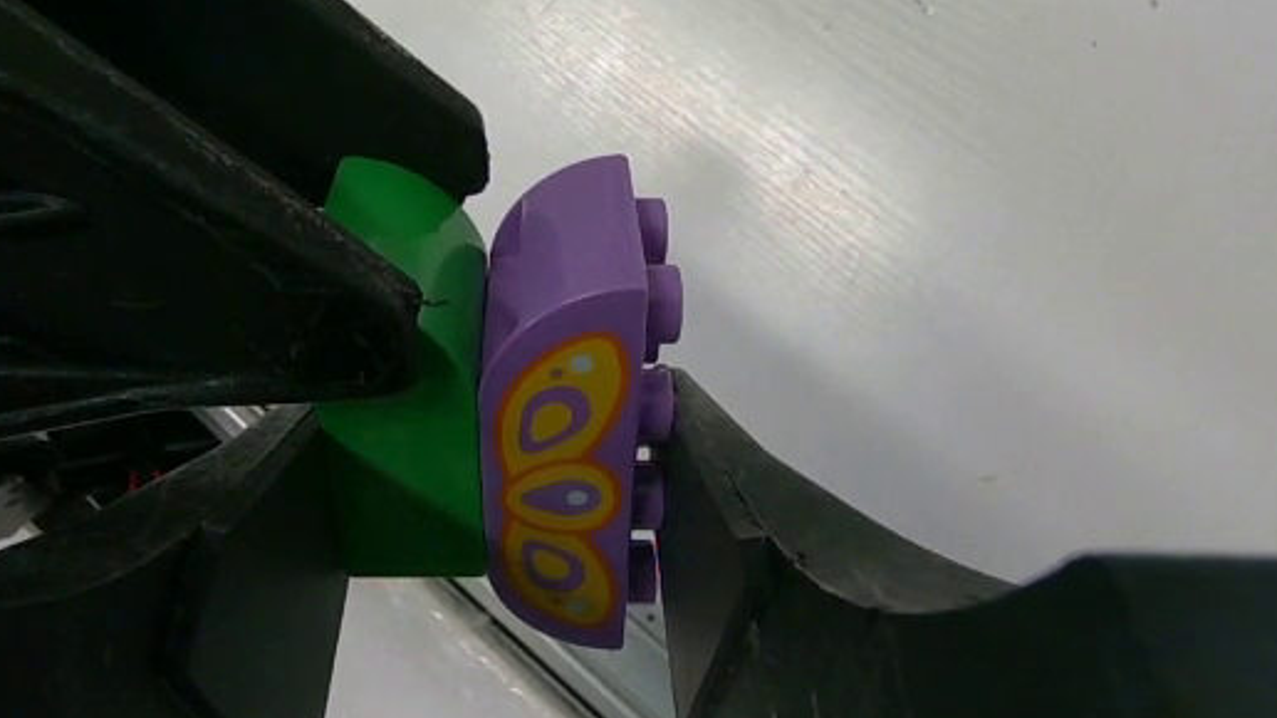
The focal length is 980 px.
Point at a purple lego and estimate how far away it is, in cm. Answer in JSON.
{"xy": [585, 290], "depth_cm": 11.0}
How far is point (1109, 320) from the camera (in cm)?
33.9
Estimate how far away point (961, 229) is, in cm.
35.6
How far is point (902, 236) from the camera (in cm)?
36.3
